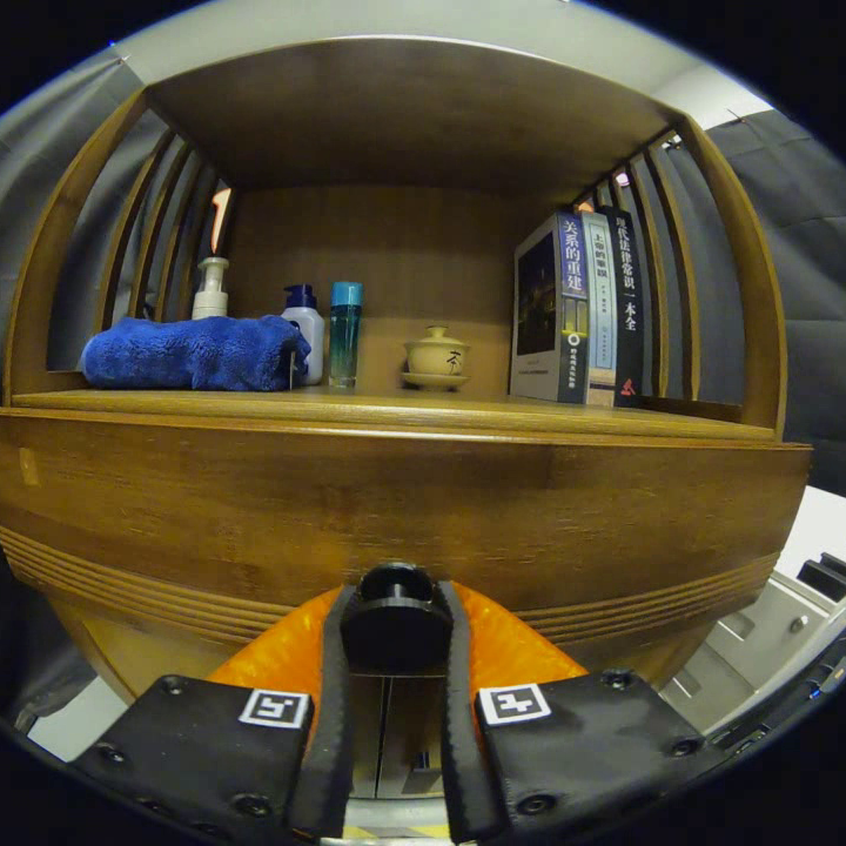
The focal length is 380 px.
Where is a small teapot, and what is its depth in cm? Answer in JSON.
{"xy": [436, 354], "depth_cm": 44.4}
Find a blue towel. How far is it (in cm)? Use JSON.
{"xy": [216, 354], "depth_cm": 24.7}
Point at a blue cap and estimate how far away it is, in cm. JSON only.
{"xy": [347, 289], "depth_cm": 44.7}
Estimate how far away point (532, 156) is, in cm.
35.7
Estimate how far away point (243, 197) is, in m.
0.488
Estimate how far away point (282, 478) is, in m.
0.159
